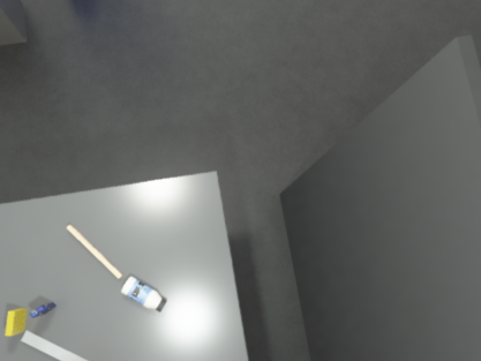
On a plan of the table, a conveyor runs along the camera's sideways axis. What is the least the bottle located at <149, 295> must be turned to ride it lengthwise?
roughly 30 degrees
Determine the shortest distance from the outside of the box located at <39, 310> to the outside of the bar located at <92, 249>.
roughly 14.7 centimetres
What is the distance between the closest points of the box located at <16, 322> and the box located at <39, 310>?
roughly 3.8 centimetres
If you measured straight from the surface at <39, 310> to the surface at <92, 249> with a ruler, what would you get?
roughly 17.6 centimetres
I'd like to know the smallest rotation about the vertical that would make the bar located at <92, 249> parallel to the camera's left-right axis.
roughly 42 degrees
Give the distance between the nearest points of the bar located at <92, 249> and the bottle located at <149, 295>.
roughly 2.1 centimetres
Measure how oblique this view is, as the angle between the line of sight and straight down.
roughly 12 degrees
